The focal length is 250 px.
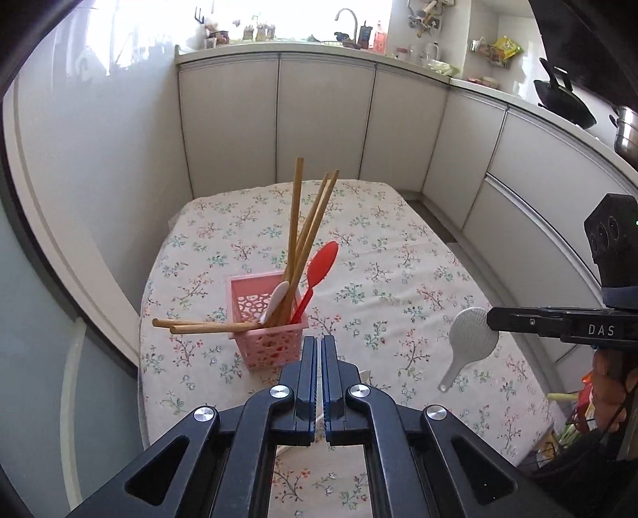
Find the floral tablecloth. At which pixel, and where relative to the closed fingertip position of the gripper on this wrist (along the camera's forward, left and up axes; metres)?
[399, 279], offset (0.294, -0.141, 0.036)

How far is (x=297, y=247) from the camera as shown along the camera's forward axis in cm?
24.6

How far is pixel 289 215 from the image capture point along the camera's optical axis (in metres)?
0.53

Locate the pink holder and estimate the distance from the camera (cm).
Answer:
(266, 319), 22.5 cm

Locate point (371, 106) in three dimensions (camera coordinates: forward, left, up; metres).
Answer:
(0.859, -0.223, 0.758)

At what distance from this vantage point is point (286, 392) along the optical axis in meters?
0.08

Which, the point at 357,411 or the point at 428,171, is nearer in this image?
the point at 357,411

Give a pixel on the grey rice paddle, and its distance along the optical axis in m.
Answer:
(473, 339), 0.174 m

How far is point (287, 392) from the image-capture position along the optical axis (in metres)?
0.08

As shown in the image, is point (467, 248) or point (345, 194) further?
point (467, 248)

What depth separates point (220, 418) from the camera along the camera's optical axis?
2.62 inches

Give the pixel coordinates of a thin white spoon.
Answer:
(319, 420)

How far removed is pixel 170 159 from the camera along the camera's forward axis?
0.69 meters

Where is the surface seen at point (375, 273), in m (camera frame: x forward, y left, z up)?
(0.438, -0.099, 0.012)

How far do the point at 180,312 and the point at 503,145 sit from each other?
3.708 ft

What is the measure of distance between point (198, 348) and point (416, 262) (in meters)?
0.41

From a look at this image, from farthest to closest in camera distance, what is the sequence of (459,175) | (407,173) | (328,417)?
1. (407,173)
2. (459,175)
3. (328,417)

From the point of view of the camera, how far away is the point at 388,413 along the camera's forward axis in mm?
65

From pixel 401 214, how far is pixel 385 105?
0.68 metres

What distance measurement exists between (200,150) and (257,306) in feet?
3.00

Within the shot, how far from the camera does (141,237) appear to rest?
51.8cm
